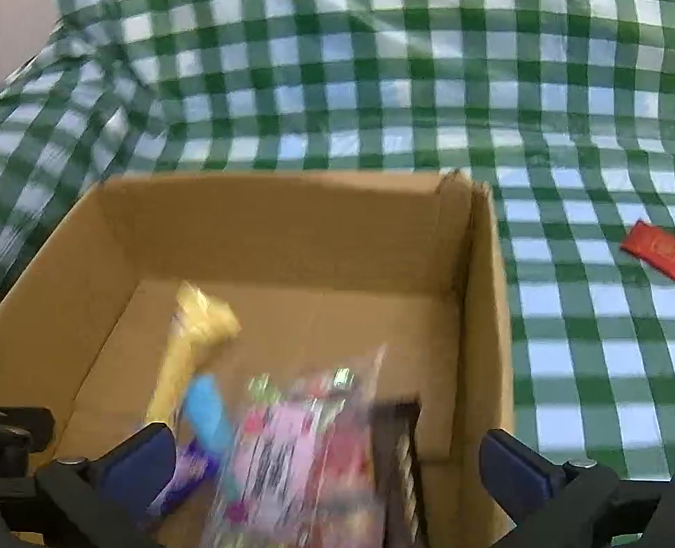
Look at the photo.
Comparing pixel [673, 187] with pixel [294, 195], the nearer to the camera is pixel [294, 195].
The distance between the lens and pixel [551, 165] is 526 millimetres.
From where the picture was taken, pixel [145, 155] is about 622 millimetres away.
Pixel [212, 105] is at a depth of 625 millimetres.
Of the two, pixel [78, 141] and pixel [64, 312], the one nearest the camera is pixel [64, 312].
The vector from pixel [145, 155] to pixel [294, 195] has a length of 356 millimetres.
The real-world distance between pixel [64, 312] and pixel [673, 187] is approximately 613 millimetres.
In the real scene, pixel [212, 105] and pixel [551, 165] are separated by 417 millimetres, point to point.
